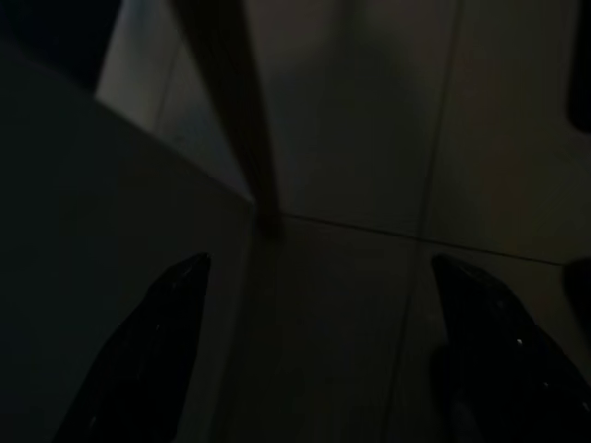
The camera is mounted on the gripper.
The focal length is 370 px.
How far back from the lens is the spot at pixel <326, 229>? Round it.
68 cm
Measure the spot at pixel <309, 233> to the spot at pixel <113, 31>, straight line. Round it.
68 cm
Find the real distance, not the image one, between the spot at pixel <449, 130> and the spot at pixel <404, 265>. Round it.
26 cm
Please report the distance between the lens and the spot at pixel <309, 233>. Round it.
69 cm
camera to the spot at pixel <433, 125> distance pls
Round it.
68 cm
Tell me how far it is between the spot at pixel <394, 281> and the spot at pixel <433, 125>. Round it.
29 cm
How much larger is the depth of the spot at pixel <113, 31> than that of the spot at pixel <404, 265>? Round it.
23 cm
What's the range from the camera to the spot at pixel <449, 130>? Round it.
67 cm
